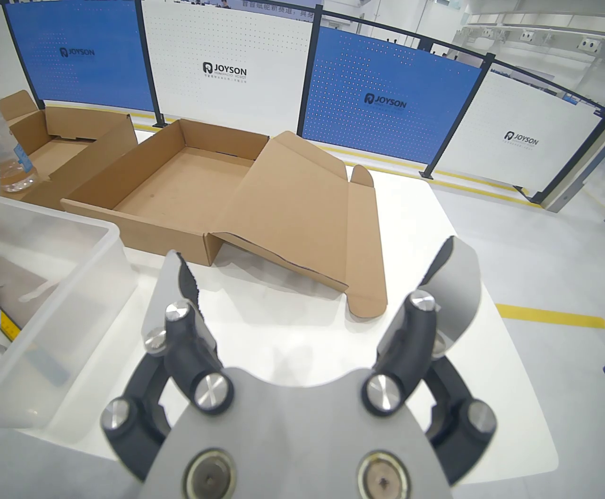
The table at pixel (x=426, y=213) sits 0.51 m from the camera.
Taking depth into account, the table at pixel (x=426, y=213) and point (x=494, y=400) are 0.36 m apart.
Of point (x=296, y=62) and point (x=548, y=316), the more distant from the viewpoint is point (x=296, y=62).
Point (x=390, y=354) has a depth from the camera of 0.07 m.
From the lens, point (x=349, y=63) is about 1.88 m away.
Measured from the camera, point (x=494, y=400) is 0.26 m away.
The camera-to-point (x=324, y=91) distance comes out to 2.05 m.
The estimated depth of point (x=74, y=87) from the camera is 2.13 m.
